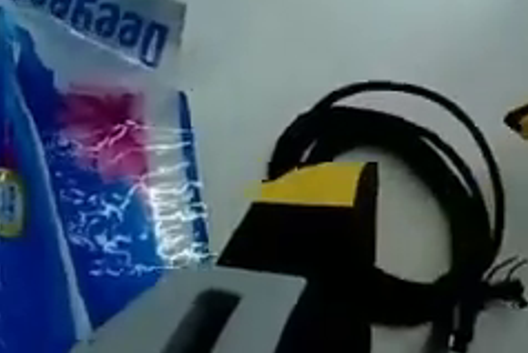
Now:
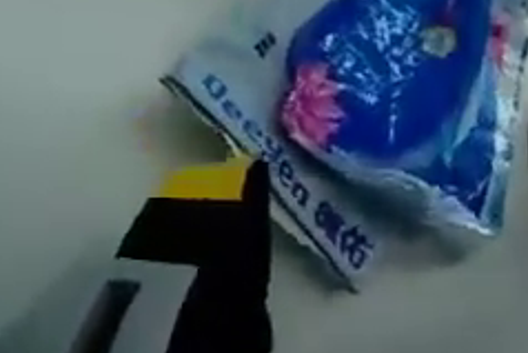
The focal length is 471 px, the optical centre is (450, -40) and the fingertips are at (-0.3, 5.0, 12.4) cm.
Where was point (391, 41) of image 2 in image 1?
out of view
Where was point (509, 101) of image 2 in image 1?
[179, 214]
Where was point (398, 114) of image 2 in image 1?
out of view
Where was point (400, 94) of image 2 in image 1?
[0, 319]
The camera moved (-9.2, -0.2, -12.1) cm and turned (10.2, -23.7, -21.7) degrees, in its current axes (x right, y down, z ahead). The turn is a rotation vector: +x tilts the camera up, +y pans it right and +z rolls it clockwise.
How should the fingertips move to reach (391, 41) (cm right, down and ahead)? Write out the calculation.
Match in image 1: out of view, so can't triangulate
Depth: about 21.1 cm
Right of the camera = (x - centre x) * depth / focal length = (391 - 450) * 21.1 / 471 = -2.6 cm
Down from the camera = (y - centre y) * depth / focal length = (41 - (-40)) * 21.1 / 471 = 3.6 cm
From the fingertips = (right, down, depth) - fingertips = (-2.6, 3.6, 21.1) - (-0.3, 5.0, 12.4) = (-2.3, -1.4, 8.7) cm
Between the fingers? no
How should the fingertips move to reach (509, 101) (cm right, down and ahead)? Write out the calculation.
Match in image 1: (179, 214)
Lens distortion: too large to triangulate
Depth: about 24.3 cm
Right of the camera: about 3.2 cm
Down from the camera: about 7.5 cm
From the fingertips = (right, down, depth) - fingertips = (3.2, 7.5, 24.3) - (-0.3, 5.0, 12.4) = (3.5, 2.5, 11.9) cm
Between the fingers? no
